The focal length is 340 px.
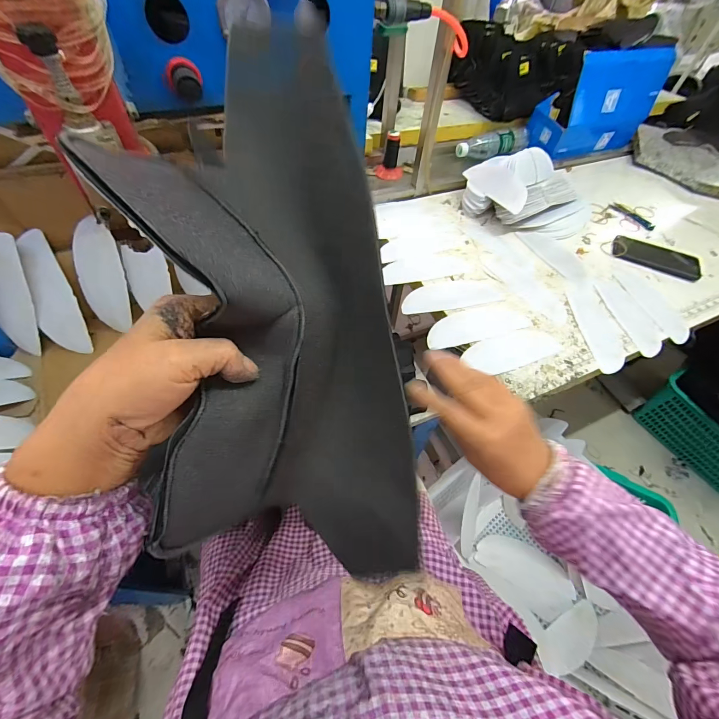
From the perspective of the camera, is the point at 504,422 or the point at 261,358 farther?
the point at 504,422

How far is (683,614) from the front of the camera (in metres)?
0.260

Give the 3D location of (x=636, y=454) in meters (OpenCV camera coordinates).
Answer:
(1.006, 0.344, 1.245)

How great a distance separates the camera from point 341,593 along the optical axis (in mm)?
366

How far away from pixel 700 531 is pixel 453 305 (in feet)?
4.138

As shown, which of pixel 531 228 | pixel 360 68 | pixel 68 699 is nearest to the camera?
pixel 68 699

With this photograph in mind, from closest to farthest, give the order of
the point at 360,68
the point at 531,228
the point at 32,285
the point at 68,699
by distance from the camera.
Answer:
the point at 68,699
the point at 360,68
the point at 32,285
the point at 531,228

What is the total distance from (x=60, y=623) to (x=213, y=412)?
0.466 feet

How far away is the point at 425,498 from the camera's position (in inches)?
22.74

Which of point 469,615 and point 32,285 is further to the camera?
point 32,285

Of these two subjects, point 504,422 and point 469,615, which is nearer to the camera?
point 504,422

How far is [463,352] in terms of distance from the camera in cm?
55.4

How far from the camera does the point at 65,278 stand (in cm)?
55.4

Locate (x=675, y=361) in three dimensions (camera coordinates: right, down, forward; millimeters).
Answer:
(1186, 8, 1286)

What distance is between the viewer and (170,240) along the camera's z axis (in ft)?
0.532

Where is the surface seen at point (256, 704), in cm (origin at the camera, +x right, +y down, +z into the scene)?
(-8.2, 27.4, 27.2)

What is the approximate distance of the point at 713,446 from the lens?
115.0 centimetres

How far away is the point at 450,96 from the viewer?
1100mm

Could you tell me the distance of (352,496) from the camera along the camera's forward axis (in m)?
0.291

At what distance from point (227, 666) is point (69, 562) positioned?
0.224 m

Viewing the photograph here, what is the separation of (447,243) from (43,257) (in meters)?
0.706

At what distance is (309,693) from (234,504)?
0.136m

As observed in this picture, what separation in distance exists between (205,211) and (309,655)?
1.203ft
